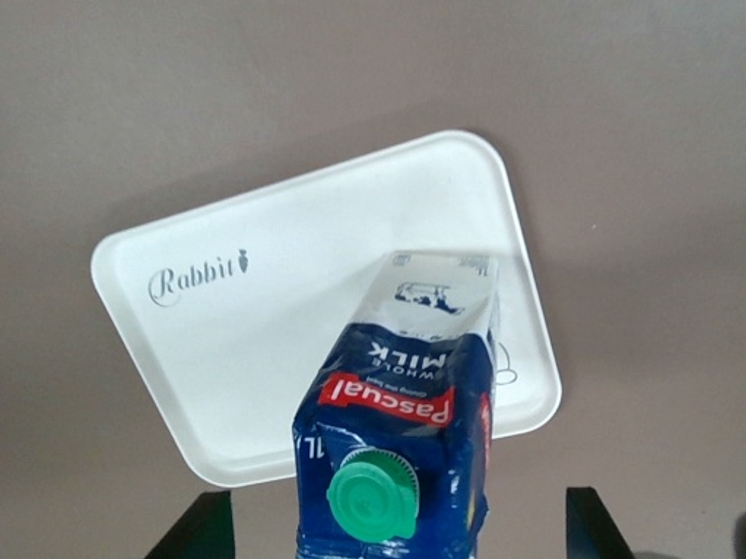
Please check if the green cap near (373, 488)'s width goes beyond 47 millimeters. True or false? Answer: false
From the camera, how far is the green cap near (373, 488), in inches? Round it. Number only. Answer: 8
